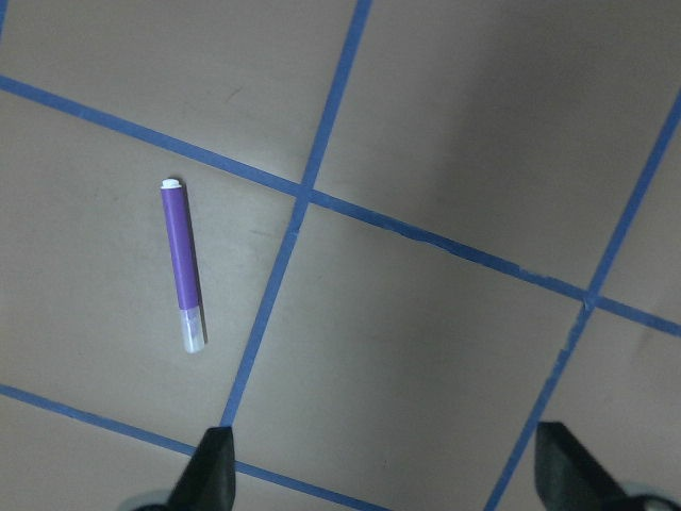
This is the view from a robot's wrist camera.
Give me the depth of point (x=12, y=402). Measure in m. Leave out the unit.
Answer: 0.409
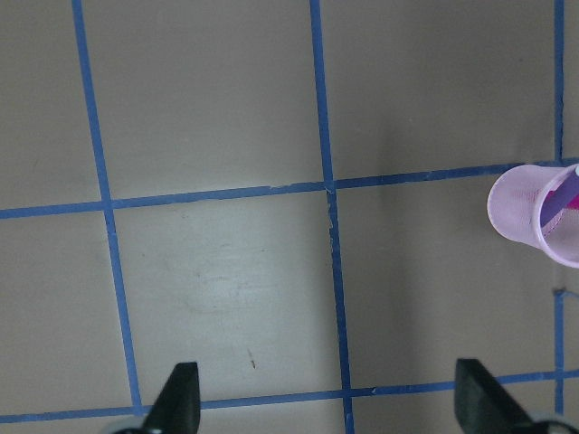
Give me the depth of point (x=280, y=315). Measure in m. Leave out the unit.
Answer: 0.467
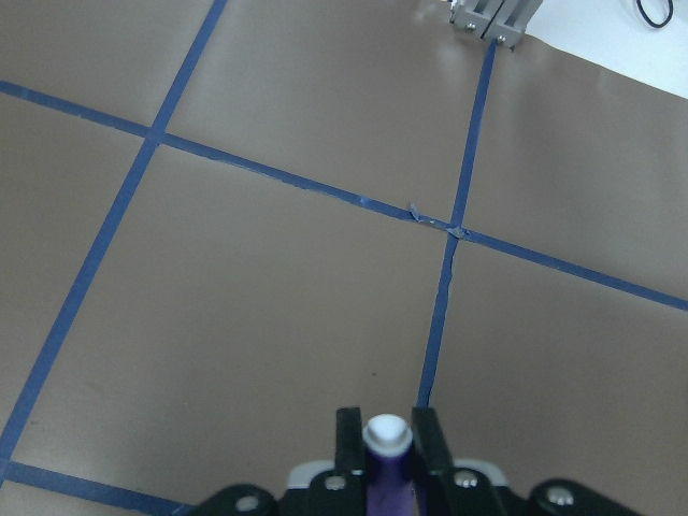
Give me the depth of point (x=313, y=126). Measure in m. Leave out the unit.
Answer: 0.413
